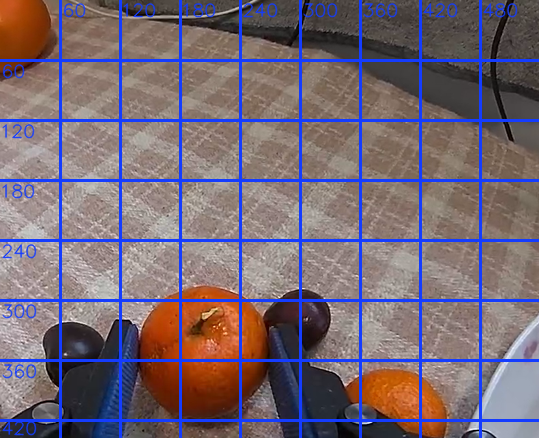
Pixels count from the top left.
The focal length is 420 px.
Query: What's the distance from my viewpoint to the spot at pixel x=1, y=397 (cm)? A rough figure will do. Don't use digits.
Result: twelve centimetres
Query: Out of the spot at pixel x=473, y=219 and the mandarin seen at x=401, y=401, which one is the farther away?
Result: the spot at pixel x=473, y=219
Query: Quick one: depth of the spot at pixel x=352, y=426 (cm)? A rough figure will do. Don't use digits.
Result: eight centimetres
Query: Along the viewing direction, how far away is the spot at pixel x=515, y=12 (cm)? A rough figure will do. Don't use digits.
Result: nineteen centimetres
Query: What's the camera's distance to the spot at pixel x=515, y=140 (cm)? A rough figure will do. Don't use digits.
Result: twenty-five centimetres
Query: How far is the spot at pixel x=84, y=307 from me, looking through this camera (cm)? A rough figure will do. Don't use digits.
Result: fifteen centimetres
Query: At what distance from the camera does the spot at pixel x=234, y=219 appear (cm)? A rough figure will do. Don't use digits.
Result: eighteen centimetres
